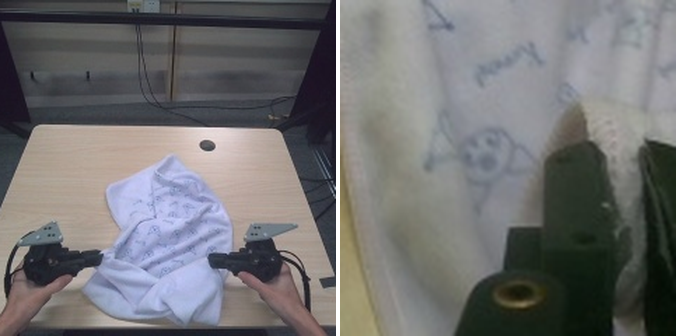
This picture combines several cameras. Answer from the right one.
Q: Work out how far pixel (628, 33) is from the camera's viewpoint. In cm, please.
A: It's roughly 28cm from the lens.
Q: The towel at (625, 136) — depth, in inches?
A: It's about 4in away.
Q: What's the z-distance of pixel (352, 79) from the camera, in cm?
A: I'd say 21cm.
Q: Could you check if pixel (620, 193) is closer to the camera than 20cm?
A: Yes
